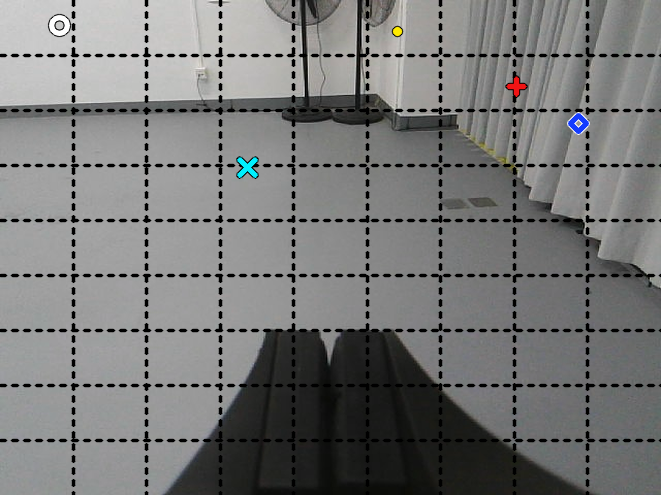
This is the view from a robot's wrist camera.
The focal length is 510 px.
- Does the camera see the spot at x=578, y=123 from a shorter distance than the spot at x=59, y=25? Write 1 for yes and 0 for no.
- 1
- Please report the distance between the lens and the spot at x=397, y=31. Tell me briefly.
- Its depth is about 340 cm.
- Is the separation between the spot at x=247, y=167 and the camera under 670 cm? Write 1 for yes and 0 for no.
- 1
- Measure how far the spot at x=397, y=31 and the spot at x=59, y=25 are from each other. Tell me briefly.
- I get 241 cm.
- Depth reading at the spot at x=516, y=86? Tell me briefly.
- Estimated at 267 cm.
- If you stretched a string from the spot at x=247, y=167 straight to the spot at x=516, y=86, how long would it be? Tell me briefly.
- Straight line: 152 cm.
